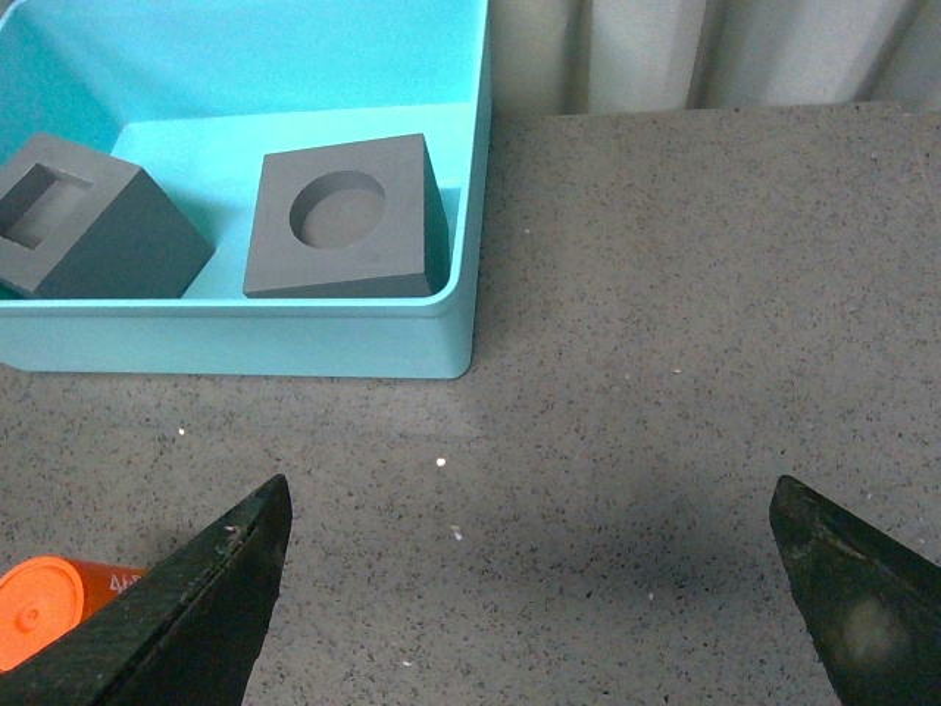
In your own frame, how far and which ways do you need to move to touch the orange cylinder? About 0.176 m to the left, 0.127 m down and 0.076 m forward.
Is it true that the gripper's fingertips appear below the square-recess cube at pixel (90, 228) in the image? Yes.
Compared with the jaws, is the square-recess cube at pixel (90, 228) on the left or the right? Should be left.
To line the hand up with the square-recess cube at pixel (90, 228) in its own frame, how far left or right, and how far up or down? The sideways and vertical offset from the gripper's axis to the square-recess cube at pixel (90, 228) is 0.214 m to the left and 0.025 m down.
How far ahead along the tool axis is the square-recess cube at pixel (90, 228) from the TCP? It's 0.230 m.
